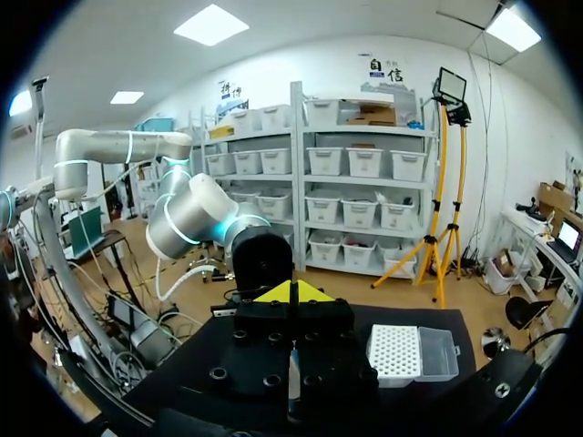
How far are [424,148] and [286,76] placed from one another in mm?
1720

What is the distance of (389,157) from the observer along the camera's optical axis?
145.8 centimetres

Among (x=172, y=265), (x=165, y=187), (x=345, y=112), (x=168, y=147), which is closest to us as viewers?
(x=165, y=187)

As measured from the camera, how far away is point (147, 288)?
118.8cm

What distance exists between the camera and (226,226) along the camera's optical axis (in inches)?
13.05

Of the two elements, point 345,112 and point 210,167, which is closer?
point 345,112

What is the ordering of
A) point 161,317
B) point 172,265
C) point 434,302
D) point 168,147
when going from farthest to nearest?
point 172,265 → point 434,302 → point 161,317 → point 168,147

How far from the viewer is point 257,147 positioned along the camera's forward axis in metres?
2.17

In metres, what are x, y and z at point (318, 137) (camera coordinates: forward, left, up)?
(1.901, -0.241, 0.781)

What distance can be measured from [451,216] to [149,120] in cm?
447.7

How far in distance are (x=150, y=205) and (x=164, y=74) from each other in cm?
248.7

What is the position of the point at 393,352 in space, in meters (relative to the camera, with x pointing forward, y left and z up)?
(0.250, -0.183, -0.260)

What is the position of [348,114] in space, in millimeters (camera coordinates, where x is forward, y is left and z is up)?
(1677, -525, 973)

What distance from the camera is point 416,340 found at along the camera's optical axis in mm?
261

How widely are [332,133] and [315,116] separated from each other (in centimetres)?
43.3

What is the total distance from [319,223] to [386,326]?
139.2cm

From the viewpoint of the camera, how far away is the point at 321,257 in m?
1.79

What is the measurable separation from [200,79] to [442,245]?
4.09 metres

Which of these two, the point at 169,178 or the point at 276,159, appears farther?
the point at 276,159

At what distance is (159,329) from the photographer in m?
0.75

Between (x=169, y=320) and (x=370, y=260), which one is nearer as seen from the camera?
(x=169, y=320)

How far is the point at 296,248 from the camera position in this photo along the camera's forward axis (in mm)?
1855

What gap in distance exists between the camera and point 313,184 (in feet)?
6.44
